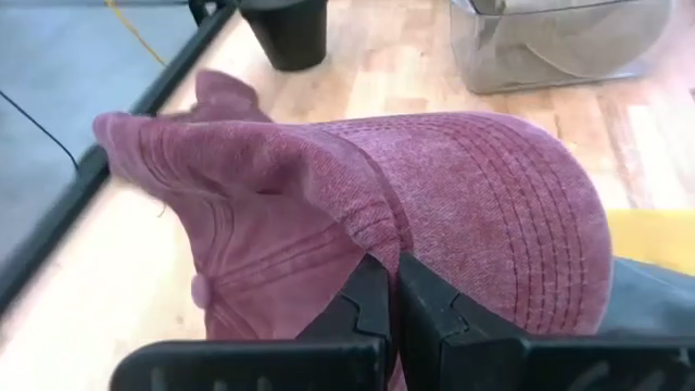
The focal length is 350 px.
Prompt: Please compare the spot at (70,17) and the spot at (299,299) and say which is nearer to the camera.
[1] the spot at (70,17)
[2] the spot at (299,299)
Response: [2] the spot at (299,299)

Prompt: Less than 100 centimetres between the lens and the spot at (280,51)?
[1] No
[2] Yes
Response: [2] Yes

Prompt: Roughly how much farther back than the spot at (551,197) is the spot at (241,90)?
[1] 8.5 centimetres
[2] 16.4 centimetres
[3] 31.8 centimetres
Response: [3] 31.8 centimetres

